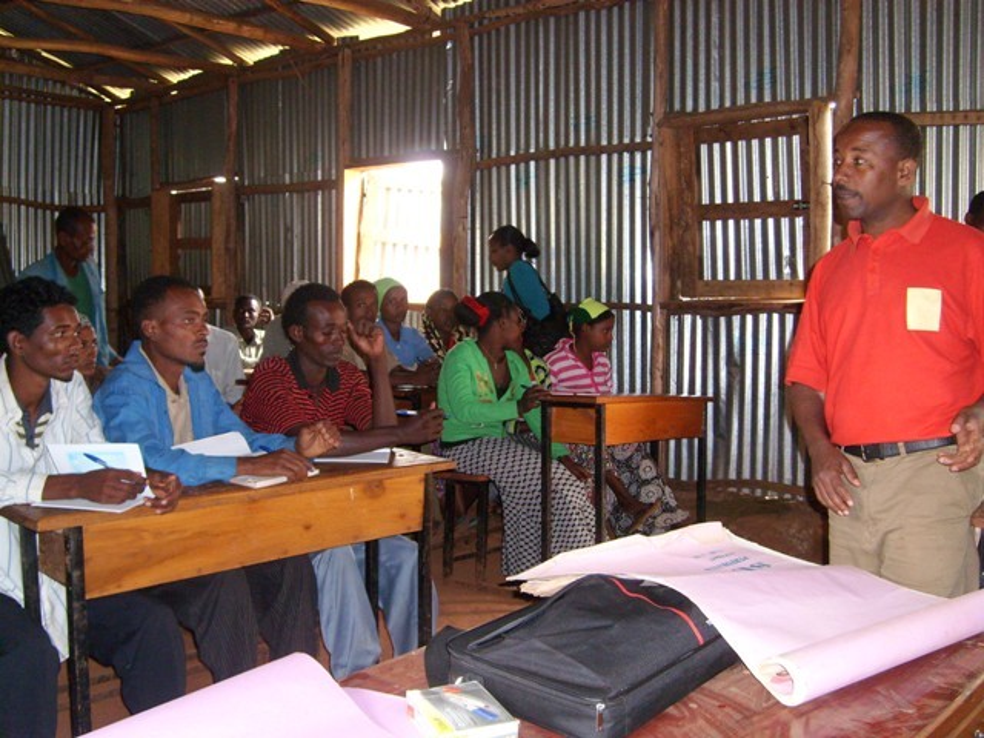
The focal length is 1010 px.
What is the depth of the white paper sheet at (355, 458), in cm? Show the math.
Edges: (314, 459), (394, 459)
Actual size ≈ 25.3 cm
Apparent size = 394 - 314 = 80 px
Distance = focal length * actual size / apparent size = 1010 * 25.3 / 80 = 319.4 cm
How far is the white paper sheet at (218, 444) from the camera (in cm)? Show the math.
Edges: (173, 448), (251, 448)
Actual size ≈ 22.5 cm
Apparent size = 251 - 173 = 78 px
Distance = focal length * actual size / apparent size = 1010 * 22.5 / 78 = 291.3 cm
